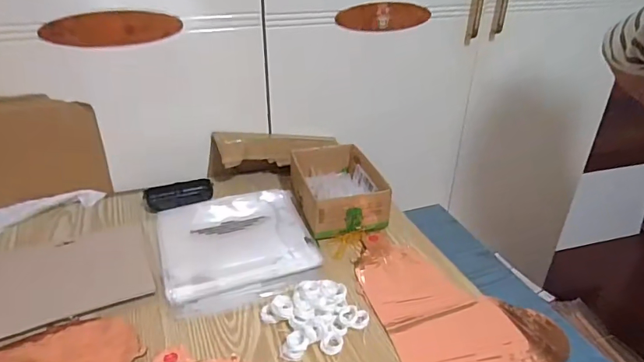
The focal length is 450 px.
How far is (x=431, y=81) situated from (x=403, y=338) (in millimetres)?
666

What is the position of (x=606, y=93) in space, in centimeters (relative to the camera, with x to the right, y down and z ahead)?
(78.7, -24.3, 122.2)

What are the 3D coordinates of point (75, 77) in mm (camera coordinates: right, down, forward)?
(-391, -164, 737)

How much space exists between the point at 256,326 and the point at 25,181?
0.549 metres

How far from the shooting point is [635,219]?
2.179 meters

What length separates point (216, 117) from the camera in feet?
2.823

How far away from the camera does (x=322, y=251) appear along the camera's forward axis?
2.213ft

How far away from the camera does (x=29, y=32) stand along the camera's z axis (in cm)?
68.9

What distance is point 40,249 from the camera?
0.674m

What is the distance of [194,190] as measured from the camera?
2.594ft

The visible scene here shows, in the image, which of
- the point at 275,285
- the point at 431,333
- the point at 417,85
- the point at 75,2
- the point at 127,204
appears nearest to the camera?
the point at 431,333

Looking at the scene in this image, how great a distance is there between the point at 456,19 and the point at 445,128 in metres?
0.246

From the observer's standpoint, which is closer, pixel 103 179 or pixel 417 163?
pixel 103 179

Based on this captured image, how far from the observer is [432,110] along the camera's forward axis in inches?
41.59

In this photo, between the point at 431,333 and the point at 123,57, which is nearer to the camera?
the point at 431,333

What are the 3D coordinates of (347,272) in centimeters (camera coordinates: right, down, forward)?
(3.7, 13.0, 63.6)

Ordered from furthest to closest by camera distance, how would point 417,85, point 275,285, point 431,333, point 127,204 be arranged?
point 417,85
point 127,204
point 275,285
point 431,333

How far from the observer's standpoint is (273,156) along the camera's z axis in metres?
0.865

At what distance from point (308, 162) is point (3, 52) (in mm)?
492

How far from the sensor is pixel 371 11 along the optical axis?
863 millimetres

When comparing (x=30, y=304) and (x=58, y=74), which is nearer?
(x=30, y=304)

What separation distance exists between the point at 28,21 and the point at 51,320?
435 mm

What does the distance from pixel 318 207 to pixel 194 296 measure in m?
0.211
